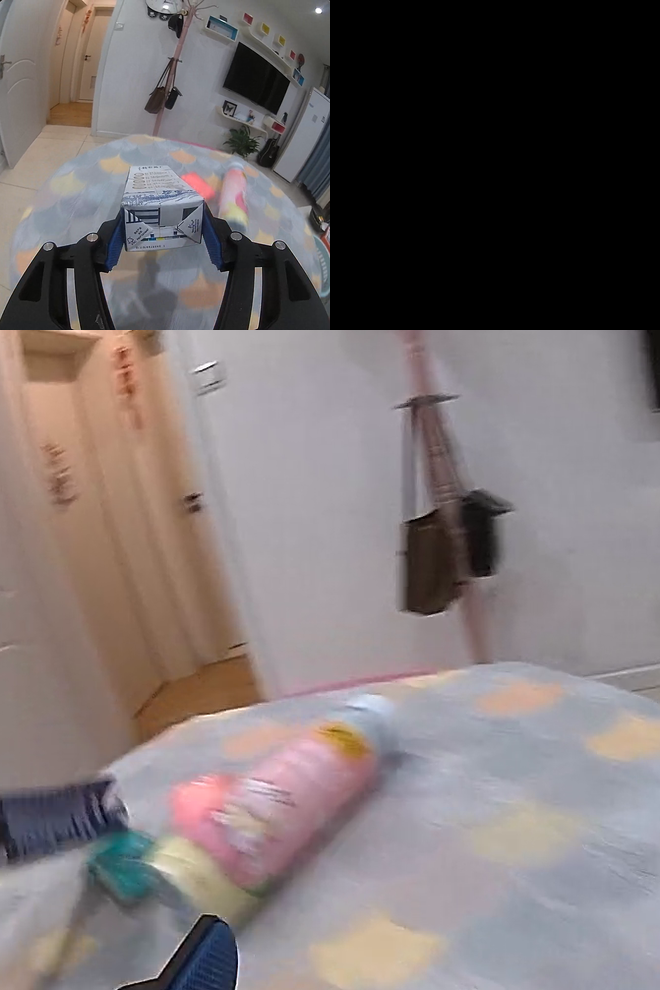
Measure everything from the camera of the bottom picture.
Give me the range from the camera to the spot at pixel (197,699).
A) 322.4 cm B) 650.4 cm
A
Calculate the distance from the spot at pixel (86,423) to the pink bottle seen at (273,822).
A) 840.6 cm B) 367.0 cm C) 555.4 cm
B
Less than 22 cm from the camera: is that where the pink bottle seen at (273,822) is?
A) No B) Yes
A
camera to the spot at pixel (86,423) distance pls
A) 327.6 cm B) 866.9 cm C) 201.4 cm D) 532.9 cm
A
